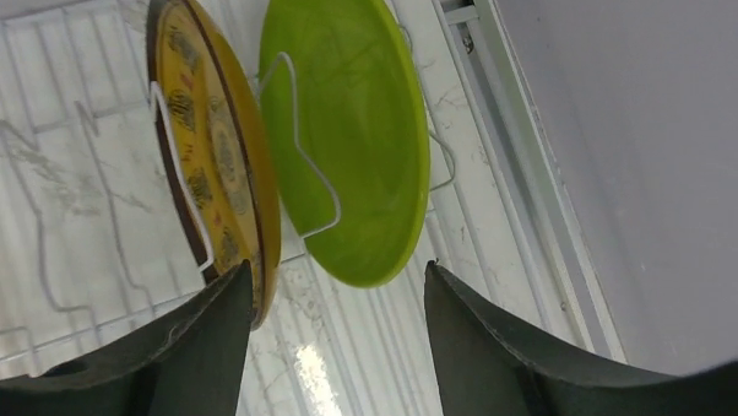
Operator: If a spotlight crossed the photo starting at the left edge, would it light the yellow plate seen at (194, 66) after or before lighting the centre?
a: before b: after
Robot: a
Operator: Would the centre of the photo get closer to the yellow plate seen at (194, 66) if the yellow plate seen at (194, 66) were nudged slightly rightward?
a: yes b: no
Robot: a
